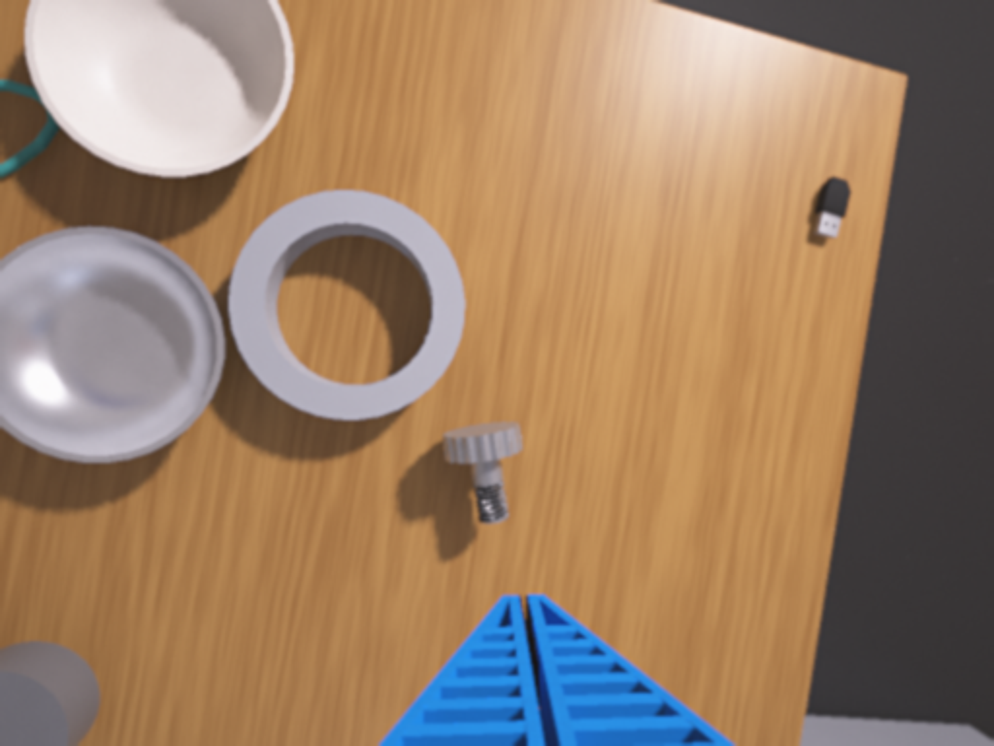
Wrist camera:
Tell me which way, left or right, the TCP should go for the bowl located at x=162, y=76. left
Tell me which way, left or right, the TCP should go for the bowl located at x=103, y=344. left
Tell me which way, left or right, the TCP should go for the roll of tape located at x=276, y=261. left
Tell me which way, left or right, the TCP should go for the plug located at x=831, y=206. right
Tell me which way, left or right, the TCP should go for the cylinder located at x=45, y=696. left
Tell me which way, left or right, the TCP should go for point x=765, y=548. right
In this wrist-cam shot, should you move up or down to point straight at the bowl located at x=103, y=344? The answer is up.
